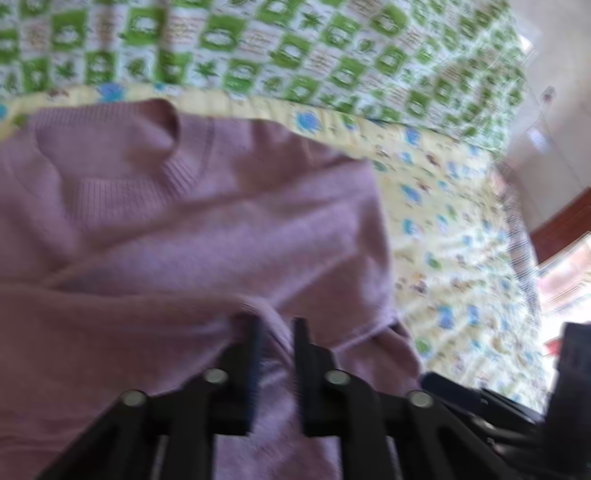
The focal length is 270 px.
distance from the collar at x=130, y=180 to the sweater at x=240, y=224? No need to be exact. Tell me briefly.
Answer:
It comes to 0.11 m.
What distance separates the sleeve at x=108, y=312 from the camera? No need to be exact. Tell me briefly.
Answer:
It's 0.13 m away.
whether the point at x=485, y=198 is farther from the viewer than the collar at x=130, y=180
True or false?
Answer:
true
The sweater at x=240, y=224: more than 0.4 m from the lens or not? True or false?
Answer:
false
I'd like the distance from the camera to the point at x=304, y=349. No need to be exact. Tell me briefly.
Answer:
About 0.09 m from the camera.
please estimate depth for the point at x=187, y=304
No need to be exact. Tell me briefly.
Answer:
0.16 m or so.
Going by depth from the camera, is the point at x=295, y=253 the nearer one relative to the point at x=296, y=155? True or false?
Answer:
true
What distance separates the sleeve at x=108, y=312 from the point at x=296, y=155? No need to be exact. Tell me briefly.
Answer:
I'd say 0.23 m.
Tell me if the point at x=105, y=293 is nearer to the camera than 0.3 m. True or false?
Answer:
true
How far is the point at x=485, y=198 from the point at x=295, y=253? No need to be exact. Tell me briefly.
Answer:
Close to 0.59 m.
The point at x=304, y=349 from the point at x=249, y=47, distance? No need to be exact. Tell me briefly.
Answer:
Approximately 0.31 m.
